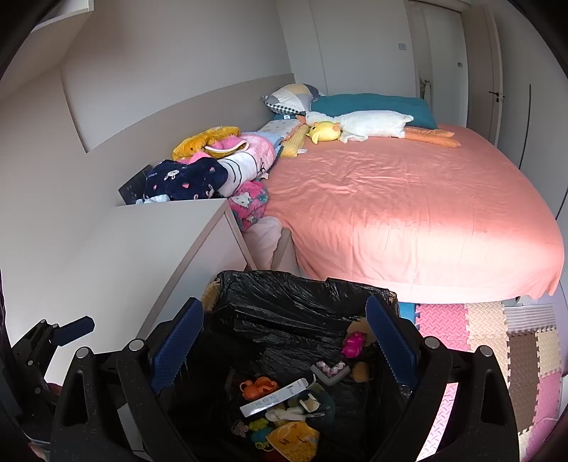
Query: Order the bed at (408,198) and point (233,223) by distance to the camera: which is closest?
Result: point (233,223)
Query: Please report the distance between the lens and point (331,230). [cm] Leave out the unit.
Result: 76.0
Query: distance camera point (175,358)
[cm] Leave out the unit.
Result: 7.2
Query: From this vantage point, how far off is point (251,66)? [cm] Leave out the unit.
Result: 129.0
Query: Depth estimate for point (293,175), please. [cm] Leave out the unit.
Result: 100.7
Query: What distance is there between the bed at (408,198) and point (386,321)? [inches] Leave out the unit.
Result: 32.3
